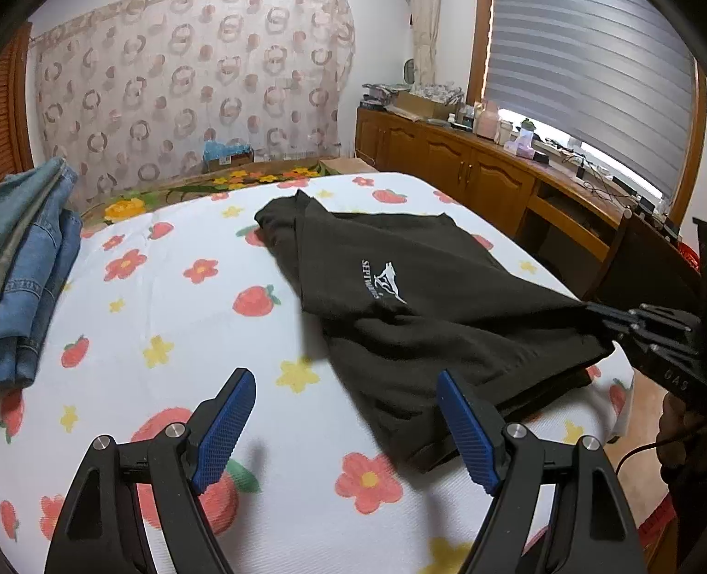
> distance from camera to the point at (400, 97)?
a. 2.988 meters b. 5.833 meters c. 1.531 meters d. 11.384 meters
c.
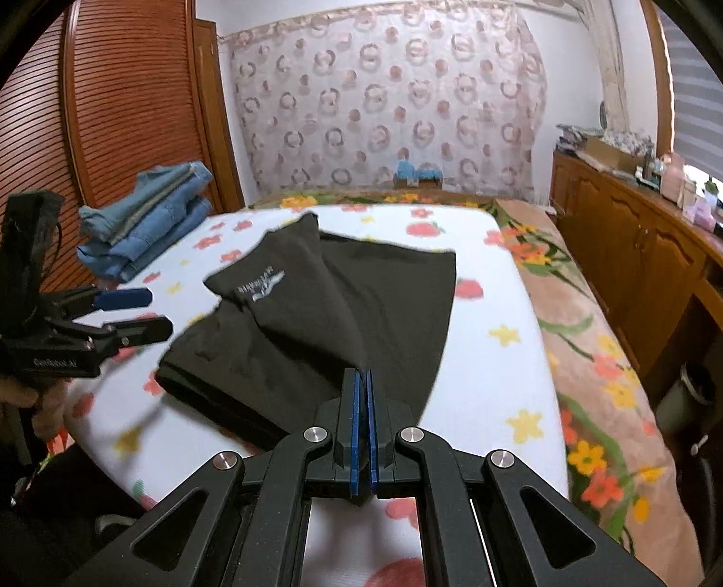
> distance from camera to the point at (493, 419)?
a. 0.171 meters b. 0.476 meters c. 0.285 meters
a.
